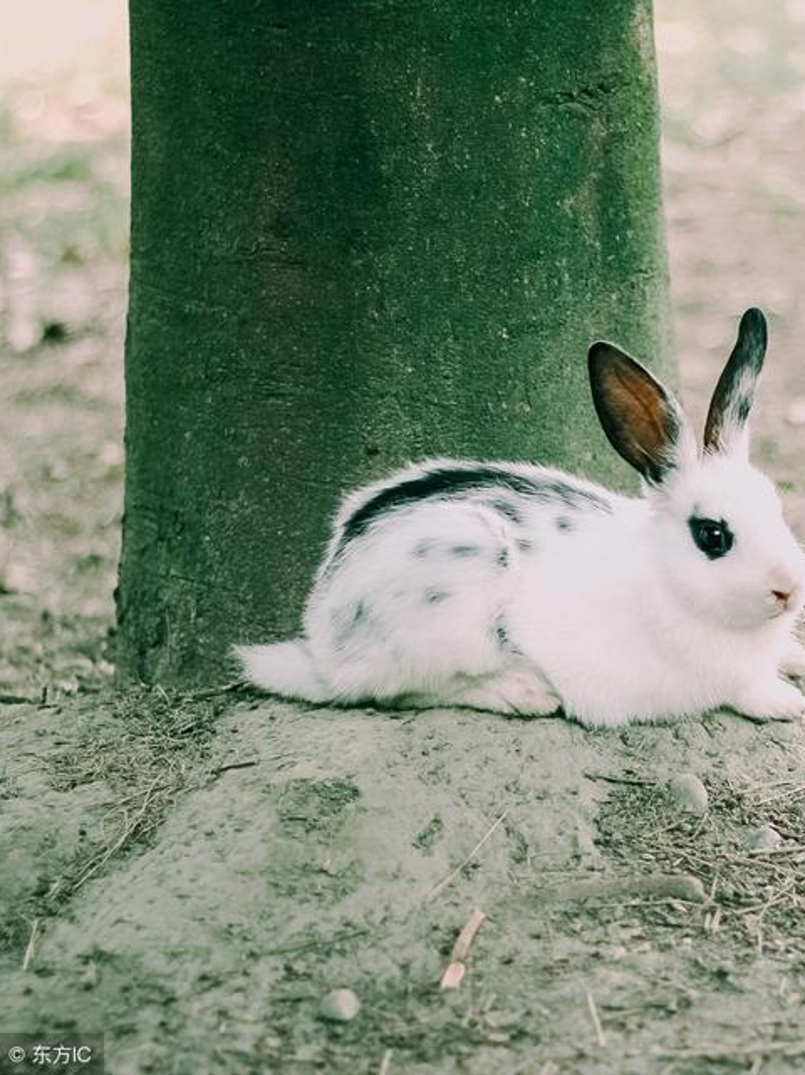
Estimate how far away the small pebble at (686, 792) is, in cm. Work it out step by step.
Edge pixels: (689, 773), (689, 813)
Actual span ≈ 8.0 cm
Span in pixels = 813 − 773 = 40 px
Focal length ≈ 1640 px
Distance from the camera = focal length × actual span ÷ span in pixels = 1640 × 8.0 ÷ 40 = 328.0 cm
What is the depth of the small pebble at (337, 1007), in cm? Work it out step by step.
Edge pixels: (319, 1005), (361, 1005)
Actual span ≈ 7.0 cm
Span in pixels = 361 − 319 = 42 px
Distance from the camera = focal length × actual span ÷ span in pixels = 1640 × 7.0 ÷ 42 = 273.3 cm
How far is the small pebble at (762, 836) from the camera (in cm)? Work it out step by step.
Edge pixels: (742, 840), (782, 839)
Actual span ≈ 7.9 cm
Span in pixels = √((782 − 742)² + (840 − 839)²) = 40 px
Distance from the camera = focal length × actual span ÷ span in pixels = 1640 × 7.9 ÷ 40 = 323.9 cm
